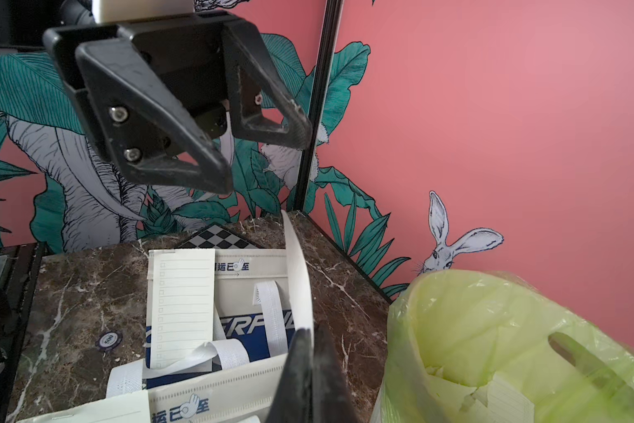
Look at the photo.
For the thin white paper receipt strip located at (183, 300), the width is 7.1 cm.
